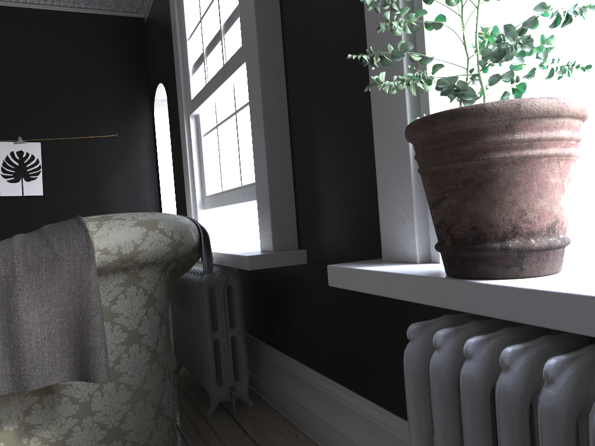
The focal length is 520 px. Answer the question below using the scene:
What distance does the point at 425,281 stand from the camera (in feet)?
3.84

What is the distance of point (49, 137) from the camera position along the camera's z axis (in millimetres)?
5583

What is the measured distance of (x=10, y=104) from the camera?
214 inches

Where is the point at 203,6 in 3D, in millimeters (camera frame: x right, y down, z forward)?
(-621, -1503, 3407)

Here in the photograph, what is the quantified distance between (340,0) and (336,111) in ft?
1.36

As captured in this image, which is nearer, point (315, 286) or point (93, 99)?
point (315, 286)

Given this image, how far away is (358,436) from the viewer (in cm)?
209

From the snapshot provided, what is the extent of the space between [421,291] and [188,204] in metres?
3.11

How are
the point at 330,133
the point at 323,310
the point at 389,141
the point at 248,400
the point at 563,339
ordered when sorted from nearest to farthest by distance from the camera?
1. the point at 563,339
2. the point at 389,141
3. the point at 330,133
4. the point at 323,310
5. the point at 248,400

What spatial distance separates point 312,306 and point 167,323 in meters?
0.69

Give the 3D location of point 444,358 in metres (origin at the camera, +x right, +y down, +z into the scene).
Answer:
(0.29, 0.25, 1.02)

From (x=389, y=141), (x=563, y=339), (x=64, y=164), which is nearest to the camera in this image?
(x=563, y=339)

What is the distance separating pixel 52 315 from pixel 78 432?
525 mm

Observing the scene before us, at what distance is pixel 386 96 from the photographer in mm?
1519

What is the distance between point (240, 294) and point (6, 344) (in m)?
1.43

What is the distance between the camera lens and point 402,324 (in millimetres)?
1782

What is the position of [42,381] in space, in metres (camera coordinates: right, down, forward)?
(-0.82, 0.48, 1.66)

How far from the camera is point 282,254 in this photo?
2.40 meters

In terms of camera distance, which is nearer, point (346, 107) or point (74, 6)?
point (346, 107)

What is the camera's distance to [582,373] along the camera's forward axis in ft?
2.62

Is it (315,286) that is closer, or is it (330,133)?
(330,133)

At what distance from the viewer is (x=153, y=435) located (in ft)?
7.05

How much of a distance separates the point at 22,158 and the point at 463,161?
218 inches
